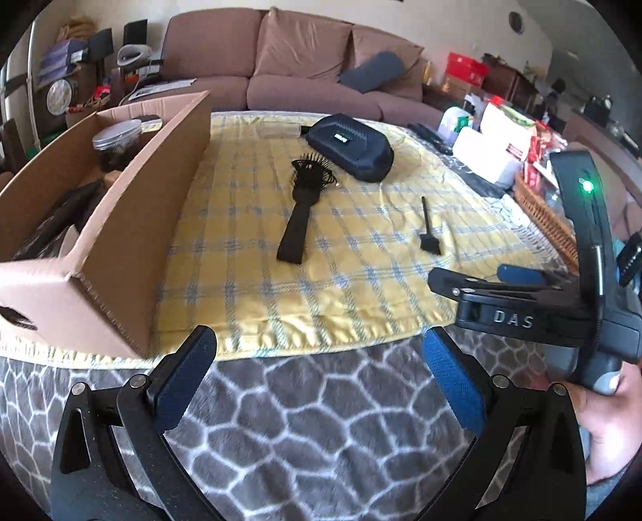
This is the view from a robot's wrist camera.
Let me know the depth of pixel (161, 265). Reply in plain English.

I'd estimate 16.6 centimeters.

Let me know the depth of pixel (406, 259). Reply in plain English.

I'd estimate 23.3 centimeters.

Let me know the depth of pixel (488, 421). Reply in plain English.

I'd estimate 4.6 centimeters.

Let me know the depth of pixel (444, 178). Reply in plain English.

I'd estimate 40.8 centimeters.

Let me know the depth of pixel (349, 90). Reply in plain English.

I'd estimate 101.8 centimeters.

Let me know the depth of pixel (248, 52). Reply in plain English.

I'd estimate 104.4 centimeters.

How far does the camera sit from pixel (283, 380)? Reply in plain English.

13.8 centimeters from the camera.

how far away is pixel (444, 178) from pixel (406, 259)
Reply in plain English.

Best guess: 27.6 centimeters.

